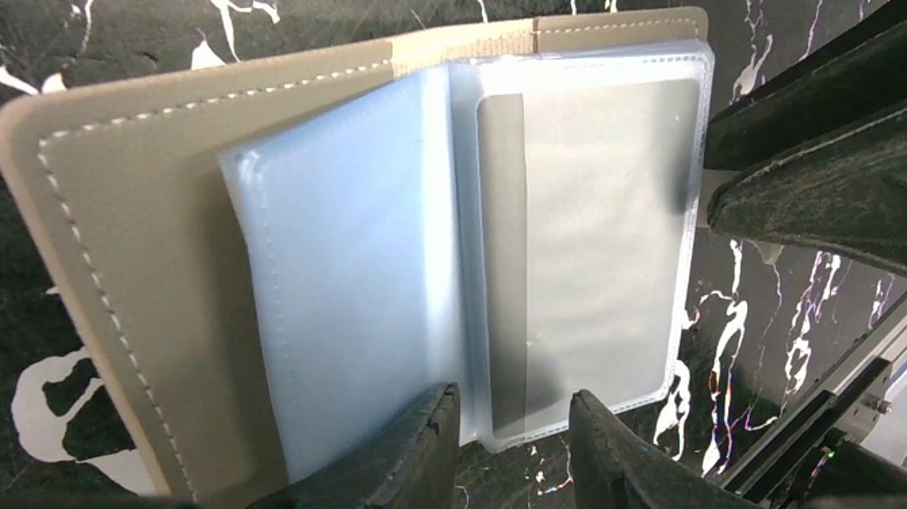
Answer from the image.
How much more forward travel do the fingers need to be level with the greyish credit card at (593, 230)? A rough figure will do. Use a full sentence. Ignoring sideways offset, the greyish credit card at (593, 230) is ahead of the fingertips along the gripper's axis by 22 mm.
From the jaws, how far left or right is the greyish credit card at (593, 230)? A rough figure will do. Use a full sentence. To be in line with the greyish credit card at (593, 230), the fingertips should slide 19 mm right.
